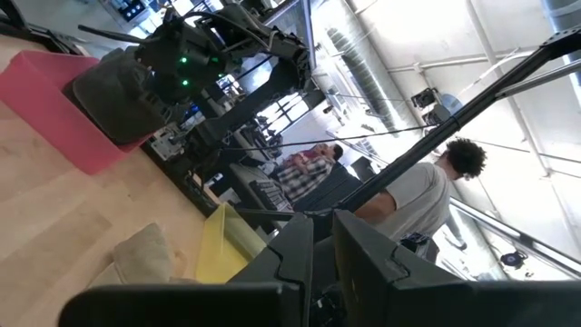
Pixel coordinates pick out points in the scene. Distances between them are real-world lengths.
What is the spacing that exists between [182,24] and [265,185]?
0.85 m

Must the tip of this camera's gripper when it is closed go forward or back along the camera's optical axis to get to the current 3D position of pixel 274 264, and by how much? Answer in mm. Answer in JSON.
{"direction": "back", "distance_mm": 43}

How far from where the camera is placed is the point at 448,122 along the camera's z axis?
2.617 feet

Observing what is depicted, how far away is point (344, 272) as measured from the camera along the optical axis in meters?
0.09

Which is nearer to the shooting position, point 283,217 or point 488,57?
point 283,217

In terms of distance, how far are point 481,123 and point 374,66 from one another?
5.856ft

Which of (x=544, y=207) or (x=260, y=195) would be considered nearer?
(x=260, y=195)

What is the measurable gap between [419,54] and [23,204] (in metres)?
4.28

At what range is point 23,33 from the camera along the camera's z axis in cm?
52.6

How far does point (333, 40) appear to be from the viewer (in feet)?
14.95

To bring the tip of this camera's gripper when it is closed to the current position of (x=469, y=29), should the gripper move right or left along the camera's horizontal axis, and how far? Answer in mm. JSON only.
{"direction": "right", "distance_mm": 1768}

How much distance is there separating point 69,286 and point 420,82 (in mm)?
4571

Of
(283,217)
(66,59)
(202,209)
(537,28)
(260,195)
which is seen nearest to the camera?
(66,59)

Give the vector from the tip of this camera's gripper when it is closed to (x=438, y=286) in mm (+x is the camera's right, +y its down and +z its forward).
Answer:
(11, -2, -67)

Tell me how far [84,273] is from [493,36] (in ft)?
11.41

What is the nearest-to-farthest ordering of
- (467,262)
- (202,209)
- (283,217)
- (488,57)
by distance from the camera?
(202,209) → (283,217) → (488,57) → (467,262)

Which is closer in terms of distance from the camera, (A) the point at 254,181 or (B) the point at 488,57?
(A) the point at 254,181

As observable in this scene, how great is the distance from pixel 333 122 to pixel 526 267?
352.4cm

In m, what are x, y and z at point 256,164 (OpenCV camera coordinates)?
(-0.158, -0.008, 1.285)

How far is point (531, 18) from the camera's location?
234.1cm

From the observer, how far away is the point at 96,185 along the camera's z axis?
1.475 feet

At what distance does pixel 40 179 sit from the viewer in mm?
364

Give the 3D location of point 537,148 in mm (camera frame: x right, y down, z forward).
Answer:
(2664, -197, 3158)

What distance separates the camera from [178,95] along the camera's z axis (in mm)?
503

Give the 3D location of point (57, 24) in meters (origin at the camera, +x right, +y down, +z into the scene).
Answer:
(-2.327, -1.412, 2.881)

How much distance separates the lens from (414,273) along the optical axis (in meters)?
0.06

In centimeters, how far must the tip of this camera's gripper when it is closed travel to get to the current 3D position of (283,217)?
81.9
